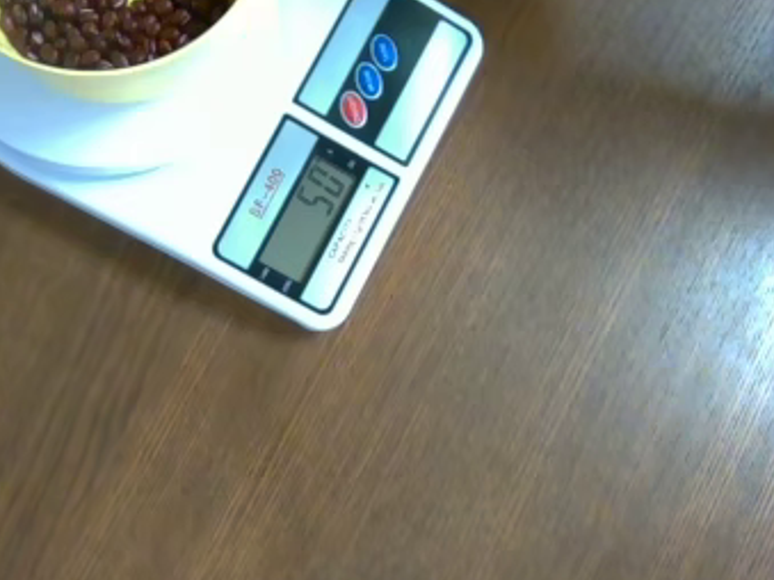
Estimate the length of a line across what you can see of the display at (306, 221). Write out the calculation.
True size: about 5.2 cm
Edges: (279, 273), (337, 167)
Apparent size = sqrt((337 - 279)^2 + (273 - 167)^2) = 121 px
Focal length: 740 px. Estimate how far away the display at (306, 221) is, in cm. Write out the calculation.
Distance from the camera = focal length * true size / apparent size = 740 * 5.2 / 121 = 31.8 cm
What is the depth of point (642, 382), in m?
0.322
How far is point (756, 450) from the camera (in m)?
0.320
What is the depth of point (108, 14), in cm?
28.8
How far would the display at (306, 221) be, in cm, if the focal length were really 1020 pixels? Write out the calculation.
Distance from the camera = focal length * true size / apparent size = 1020 * 5.2 / 121 = 43.8 cm
